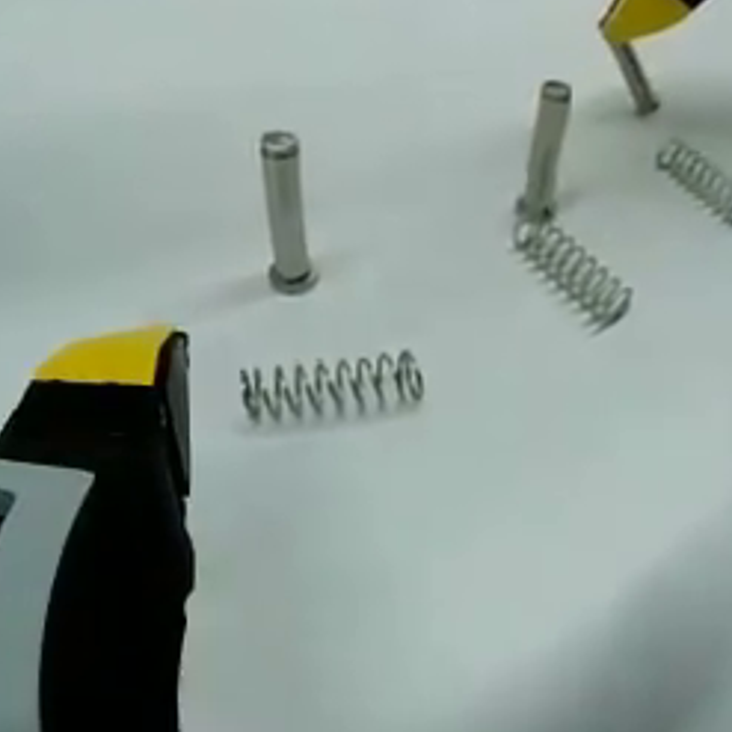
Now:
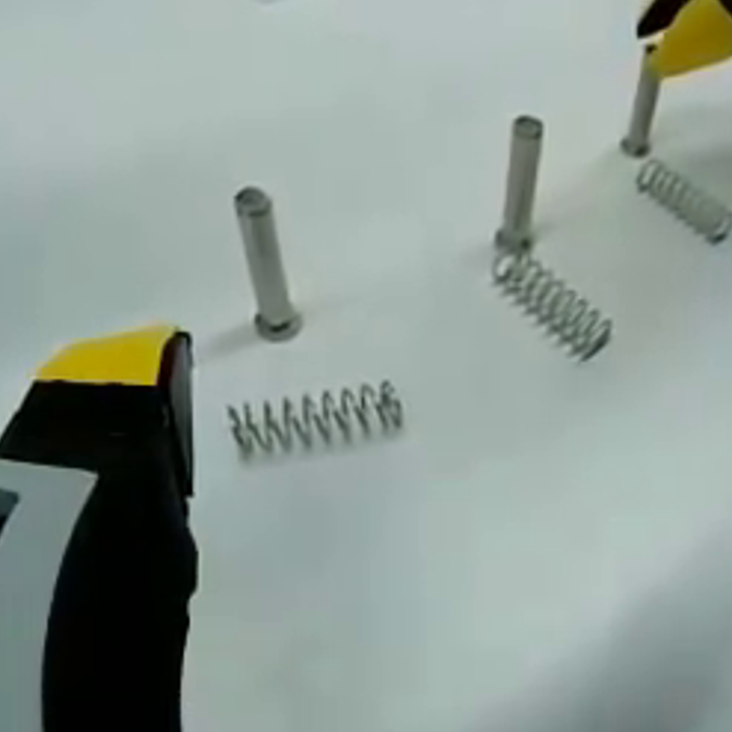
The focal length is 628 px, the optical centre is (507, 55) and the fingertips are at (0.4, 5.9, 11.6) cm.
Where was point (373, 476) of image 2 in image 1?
[384, 450]
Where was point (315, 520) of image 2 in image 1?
[323, 495]
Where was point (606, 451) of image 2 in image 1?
[621, 425]
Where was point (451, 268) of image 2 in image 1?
[474, 231]
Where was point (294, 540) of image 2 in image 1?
[301, 513]
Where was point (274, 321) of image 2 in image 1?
[289, 274]
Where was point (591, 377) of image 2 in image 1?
[605, 353]
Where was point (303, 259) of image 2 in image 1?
[323, 212]
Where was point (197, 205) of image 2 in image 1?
[212, 162]
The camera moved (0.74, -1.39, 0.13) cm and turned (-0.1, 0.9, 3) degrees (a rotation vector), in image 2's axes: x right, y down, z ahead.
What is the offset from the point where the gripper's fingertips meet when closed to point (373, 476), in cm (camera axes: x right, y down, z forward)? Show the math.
In image 1: (384, 450)
Lens distortion: too large to triangulate
Depth ≈ 14.9 cm
Right of the camera ≈ -3.9 cm
Down from the camera ≈ 12.1 cm
From the fingertips = (right, down, depth) − fingertips = (-3.9, 12.1, 14.9) − (0.4, 5.9, 11.6) = (-4.3, 6.2, 3.3) cm
Between the fingers? no
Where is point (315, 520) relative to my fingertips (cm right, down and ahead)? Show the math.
In image 1: (323, 495)
Lens distortion: too large to triangulate
Depth ≈ 13.2 cm
Right of the camera ≈ -5.3 cm
Down from the camera ≈ 12.8 cm
From the fingertips = (right, down, depth) − fingertips = (-5.3, 12.8, 13.2) − (0.4, 5.9, 11.6) = (-5.7, 6.9, 1.6) cm
Between the fingers? no
